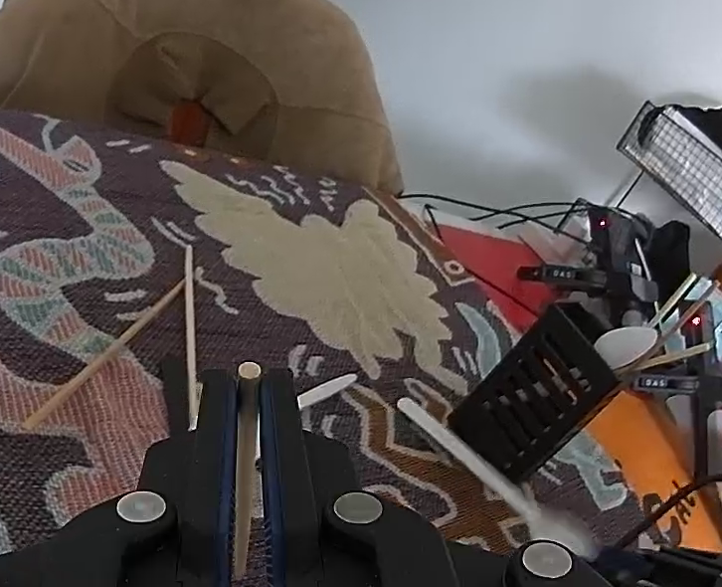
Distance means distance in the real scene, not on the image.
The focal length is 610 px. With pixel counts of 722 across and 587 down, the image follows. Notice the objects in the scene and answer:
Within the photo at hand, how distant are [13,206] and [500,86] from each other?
108.4 centimetres

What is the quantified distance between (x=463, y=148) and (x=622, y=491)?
93.8 cm

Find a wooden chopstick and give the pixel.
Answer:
[245,463]

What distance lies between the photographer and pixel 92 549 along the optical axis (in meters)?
0.07

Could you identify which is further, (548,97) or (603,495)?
(548,97)

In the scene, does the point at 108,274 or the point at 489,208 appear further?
the point at 489,208

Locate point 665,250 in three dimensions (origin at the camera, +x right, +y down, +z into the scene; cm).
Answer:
(44.0, -5.0, 80.0)

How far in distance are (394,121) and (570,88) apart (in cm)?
49.1

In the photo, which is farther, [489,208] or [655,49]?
[489,208]

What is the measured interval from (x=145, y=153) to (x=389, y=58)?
111.6cm

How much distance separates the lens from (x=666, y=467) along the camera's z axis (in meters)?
0.61

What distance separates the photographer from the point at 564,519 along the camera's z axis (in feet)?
1.41

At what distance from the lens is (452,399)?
47.3cm

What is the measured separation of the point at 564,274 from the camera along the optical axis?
0.70 metres

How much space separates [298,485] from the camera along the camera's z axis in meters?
0.09

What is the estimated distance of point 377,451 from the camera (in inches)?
15.15

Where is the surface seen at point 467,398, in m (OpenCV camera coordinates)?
(0.079, 0.077, 0.441)

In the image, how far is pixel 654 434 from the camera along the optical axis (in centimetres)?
65.5

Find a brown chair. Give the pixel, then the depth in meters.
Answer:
(180, 55), 0.659 meters
